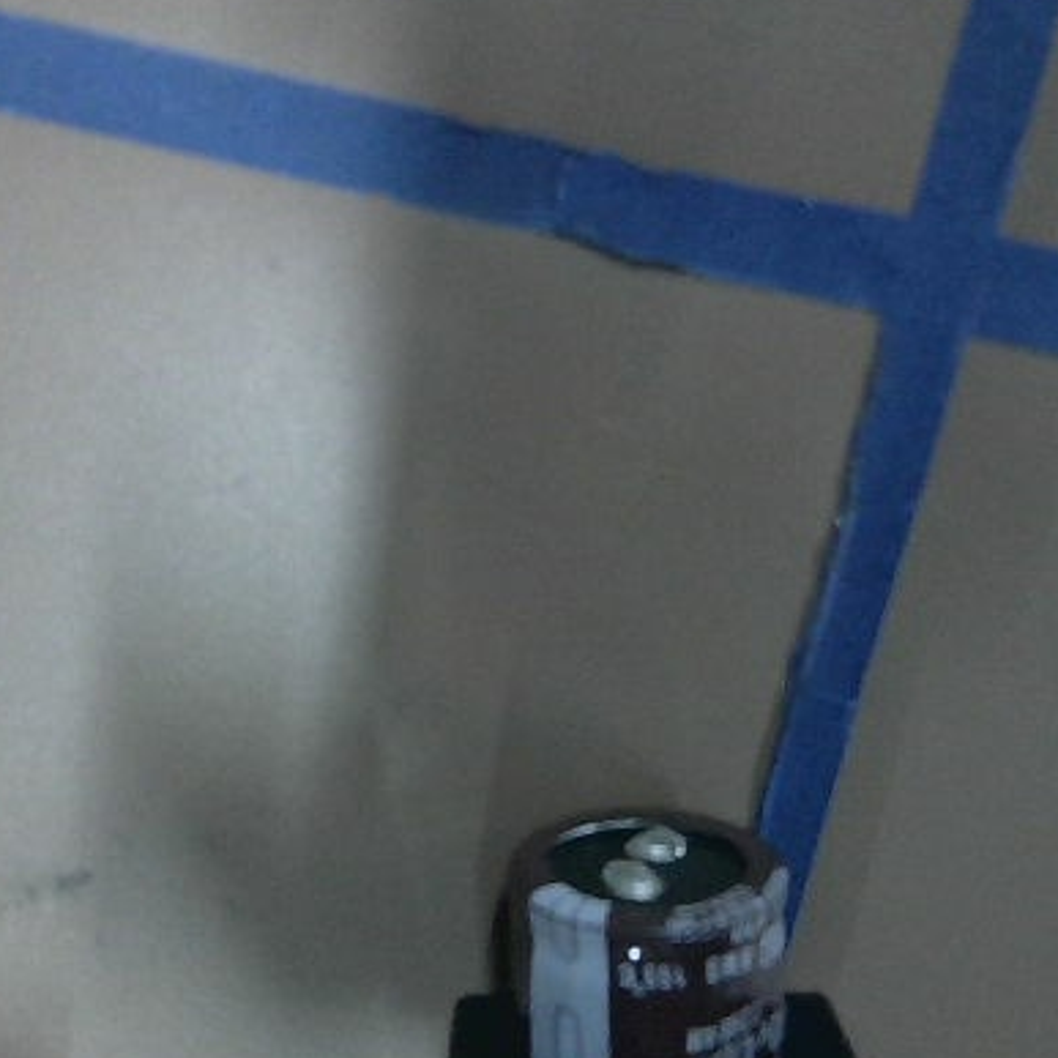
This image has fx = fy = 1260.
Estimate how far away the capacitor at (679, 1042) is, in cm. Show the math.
Real size ≈ 2.7 cm
Edge pixels: (528, 1042), (780, 1042)
Apparent size = 780 - 528 = 252 px
Depth = focal length × real size / apparent size = 1260 × 2.7 / 252 = 13.5 cm
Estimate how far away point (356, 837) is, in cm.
15.5
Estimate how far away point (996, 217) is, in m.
0.139
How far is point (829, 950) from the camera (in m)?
0.160
